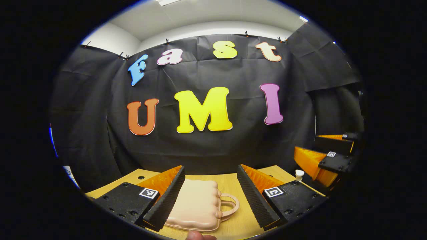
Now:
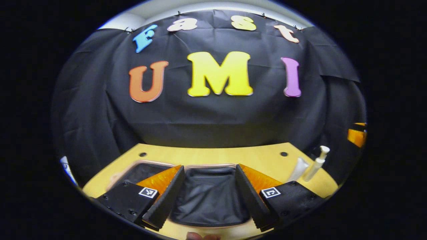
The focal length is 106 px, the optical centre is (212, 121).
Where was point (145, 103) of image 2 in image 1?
[142, 136]
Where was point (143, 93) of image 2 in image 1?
[140, 128]
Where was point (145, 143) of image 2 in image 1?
[144, 169]
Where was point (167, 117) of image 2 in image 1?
[161, 149]
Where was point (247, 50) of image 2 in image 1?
[227, 83]
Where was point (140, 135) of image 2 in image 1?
[139, 162]
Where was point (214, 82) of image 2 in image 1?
[197, 120]
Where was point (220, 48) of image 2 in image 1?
[202, 84]
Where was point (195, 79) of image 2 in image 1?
[182, 118]
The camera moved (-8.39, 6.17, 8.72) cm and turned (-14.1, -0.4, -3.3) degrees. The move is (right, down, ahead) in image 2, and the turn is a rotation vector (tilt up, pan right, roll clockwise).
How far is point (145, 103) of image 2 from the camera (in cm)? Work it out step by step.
In image 1: (142, 136)
Lens distortion: too large to triangulate
Depth ≈ 53.9 cm
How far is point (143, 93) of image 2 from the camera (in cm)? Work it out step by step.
In image 1: (140, 128)
Lens distortion: too large to triangulate
Depth ≈ 52.6 cm
